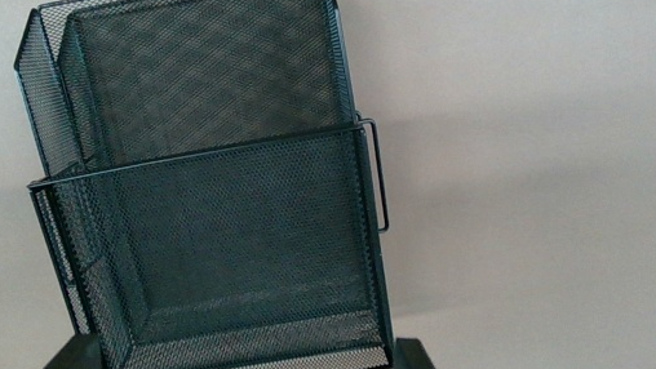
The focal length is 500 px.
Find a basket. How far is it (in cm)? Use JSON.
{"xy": [205, 198], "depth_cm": 52.0}
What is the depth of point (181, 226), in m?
0.53
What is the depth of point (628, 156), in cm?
51.8
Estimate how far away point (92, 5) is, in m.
0.46
